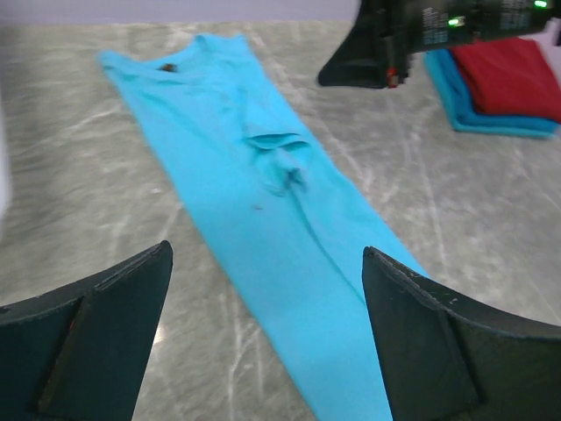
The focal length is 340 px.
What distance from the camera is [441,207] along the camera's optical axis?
0.505 meters

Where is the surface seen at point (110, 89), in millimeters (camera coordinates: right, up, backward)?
(-213, 155, -430)

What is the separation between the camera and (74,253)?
33.9 cm

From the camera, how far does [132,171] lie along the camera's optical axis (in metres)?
0.392

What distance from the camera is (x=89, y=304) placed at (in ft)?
0.283

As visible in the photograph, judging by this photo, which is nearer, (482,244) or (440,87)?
(482,244)

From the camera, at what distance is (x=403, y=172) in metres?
0.513

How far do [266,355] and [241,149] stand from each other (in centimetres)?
24.5

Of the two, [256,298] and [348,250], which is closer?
[256,298]

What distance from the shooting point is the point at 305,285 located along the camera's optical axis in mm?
388

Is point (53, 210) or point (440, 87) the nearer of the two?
point (53, 210)

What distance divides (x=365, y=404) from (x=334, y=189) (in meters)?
0.251

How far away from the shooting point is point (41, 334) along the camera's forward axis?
0.069 metres

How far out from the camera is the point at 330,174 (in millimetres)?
461

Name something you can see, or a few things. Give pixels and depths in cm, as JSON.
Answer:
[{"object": "shirt", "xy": [264, 202], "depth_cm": 41.4}]

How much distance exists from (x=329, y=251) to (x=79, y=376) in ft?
1.147

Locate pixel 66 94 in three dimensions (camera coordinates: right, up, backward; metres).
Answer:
(-0.257, 0.143, -0.410)

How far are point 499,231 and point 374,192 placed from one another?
213 millimetres
